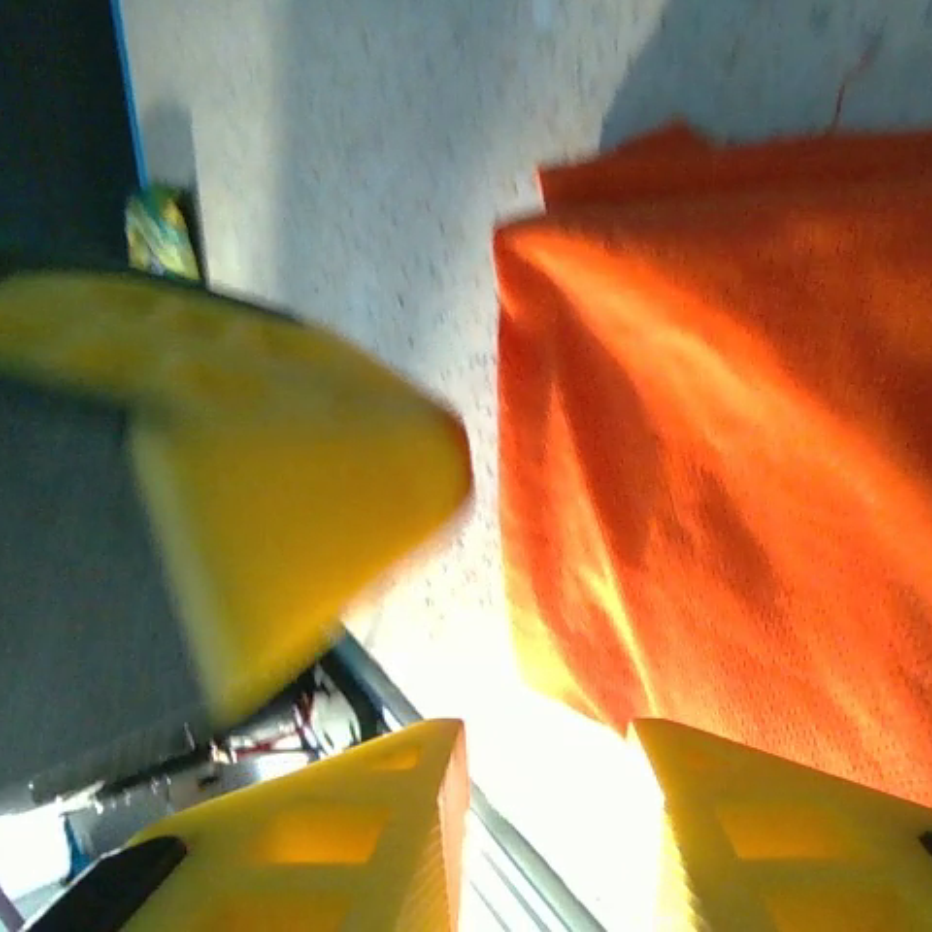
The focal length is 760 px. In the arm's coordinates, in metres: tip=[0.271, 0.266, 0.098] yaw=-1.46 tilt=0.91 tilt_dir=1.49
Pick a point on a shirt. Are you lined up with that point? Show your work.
Shirt: at (843, 449)
Going straight down, the gripper lands at: (805, 619)
Offset right in the picture: about 0.004 m
Offset up in the picture: about 0.030 m
Picture right, in the arm's axes = (cos(yaw), sin(yaw)) = (cos(-1.46), sin(-1.46)) = (0.111, -0.994)
Picture up, in the arm's axes = (-sin(yaw), cos(yaw)) = (0.994, 0.111)
Move = offset right * picture right + offset up * picture up = 0.004 * (0.111, -0.994) + 0.030 * (0.994, 0.111) = (0.030, -0.001) m
Goal = tip + move = (0.271, 0.266) + (0.030, -0.001) = (0.301, 0.265) m
Length of the move = sqrt(0.030^2 + (-0.001)^2) = 0.030 m
Lined up (within 0.02 m)? 0.030 >= 0.02, so no
